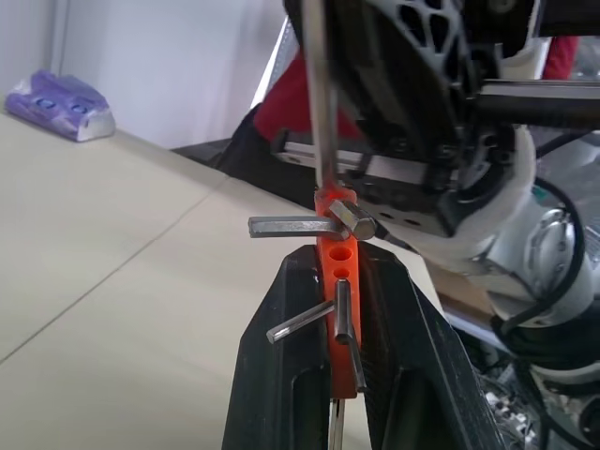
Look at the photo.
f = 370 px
Please report the distance between the lens and the hex key holder @ <338, 292>. Give it in centimetres.
Roughly 7.0 centimetres from the viewpoint.
What distance separates point <397, 265> from the camera? Give it in centimetres.
About 7.8 centimetres.
Give me the range from the camera to point <357, 187>. Give it in centimetres.
It's about 11.8 centimetres away.
Please determine how far apart point <397, 265> and the hex key holder @ <338, 292> are. Give it in centimetres.
About 1.6 centimetres apart.
So how far away from us is point <328, 233> in this picture? Give it in centimetres.
7.7 centimetres, roughly.
From the camera's point of view, is point <19, 93> or point <133, 292> farther away?
Point <19, 93> is the more distant one.
